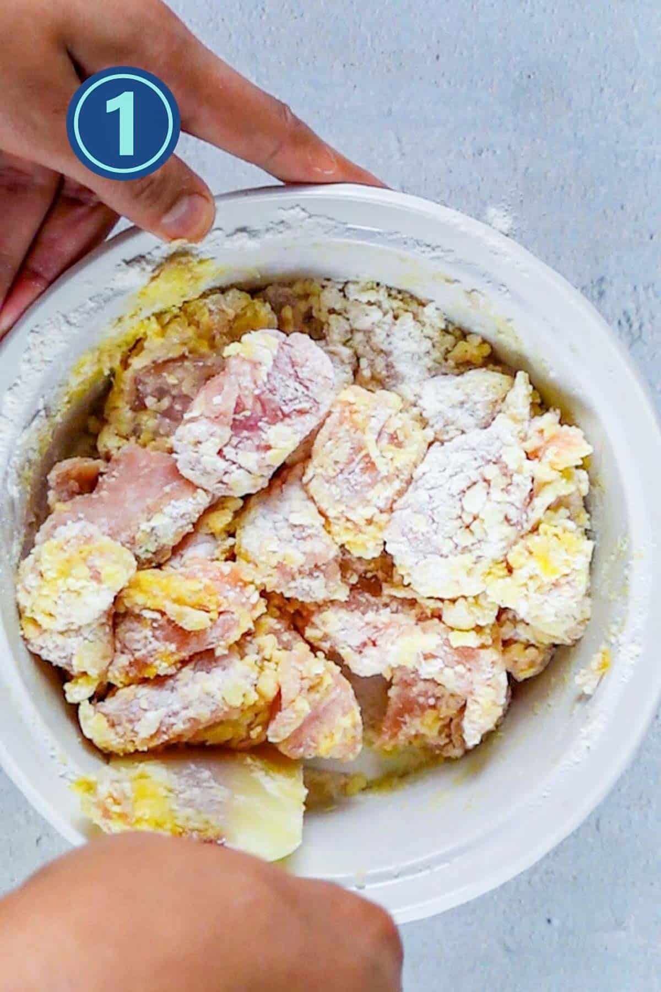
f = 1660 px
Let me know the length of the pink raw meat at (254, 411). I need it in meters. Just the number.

0.050

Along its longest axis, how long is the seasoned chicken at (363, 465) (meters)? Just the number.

0.044

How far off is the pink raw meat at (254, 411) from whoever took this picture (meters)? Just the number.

0.451

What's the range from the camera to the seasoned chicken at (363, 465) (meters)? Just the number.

0.454

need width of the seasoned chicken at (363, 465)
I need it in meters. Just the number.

0.027

